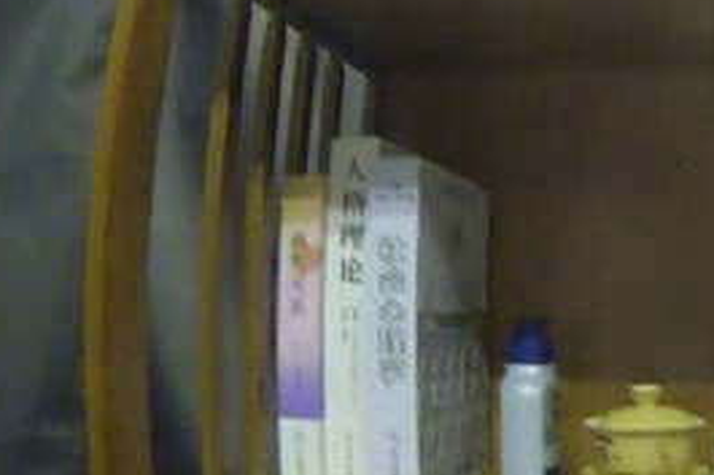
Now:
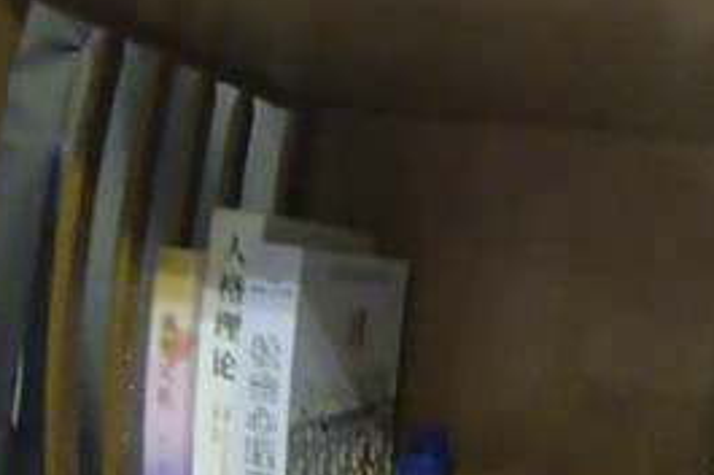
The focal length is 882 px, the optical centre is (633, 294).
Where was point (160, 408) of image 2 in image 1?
[293, 318]
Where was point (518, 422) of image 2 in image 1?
[600, 316]
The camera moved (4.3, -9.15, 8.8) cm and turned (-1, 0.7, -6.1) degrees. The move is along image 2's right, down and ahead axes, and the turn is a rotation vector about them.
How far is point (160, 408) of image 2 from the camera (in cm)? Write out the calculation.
In image 1: (293, 318)
Lens distortion: too large to triangulate
Depth ≈ 44.2 cm
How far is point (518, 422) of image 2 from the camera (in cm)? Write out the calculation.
In image 1: (600, 316)
Lens distortion: too large to triangulate
Depth ≈ 60.4 cm
